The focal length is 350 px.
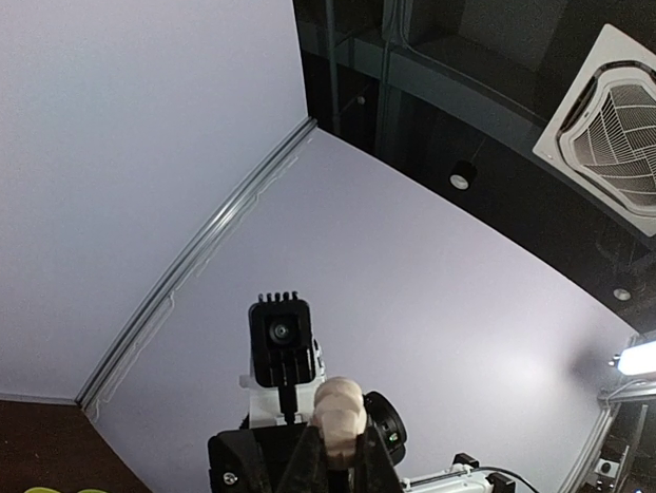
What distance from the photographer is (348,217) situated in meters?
0.841

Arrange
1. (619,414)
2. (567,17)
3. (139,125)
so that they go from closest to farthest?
(139,125)
(619,414)
(567,17)

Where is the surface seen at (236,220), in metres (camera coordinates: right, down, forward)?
(-0.225, -0.066, 0.859)

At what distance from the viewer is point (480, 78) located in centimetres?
200.4

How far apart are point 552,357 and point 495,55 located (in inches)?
87.49

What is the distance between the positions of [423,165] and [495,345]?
291.7cm

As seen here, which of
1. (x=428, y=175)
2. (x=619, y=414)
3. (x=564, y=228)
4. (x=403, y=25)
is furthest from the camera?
(x=428, y=175)

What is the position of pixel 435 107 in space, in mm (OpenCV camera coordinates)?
(850, -1121, 2616)

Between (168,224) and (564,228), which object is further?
(564,228)

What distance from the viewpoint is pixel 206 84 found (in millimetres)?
592

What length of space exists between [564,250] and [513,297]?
2.571 metres

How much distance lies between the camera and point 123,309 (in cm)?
70.1

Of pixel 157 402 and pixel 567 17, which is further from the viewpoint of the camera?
pixel 567 17

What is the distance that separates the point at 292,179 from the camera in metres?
0.896

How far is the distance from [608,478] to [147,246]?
1.151 meters

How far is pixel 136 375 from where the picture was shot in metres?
0.715

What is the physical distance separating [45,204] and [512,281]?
927 millimetres

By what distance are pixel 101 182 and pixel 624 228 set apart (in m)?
2.931

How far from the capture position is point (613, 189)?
163.5 cm

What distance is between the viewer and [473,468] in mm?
353

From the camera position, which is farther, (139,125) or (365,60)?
(365,60)

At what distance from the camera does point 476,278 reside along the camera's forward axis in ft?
2.490

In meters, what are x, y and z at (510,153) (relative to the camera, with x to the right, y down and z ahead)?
(1.383, -0.716, 2.396)
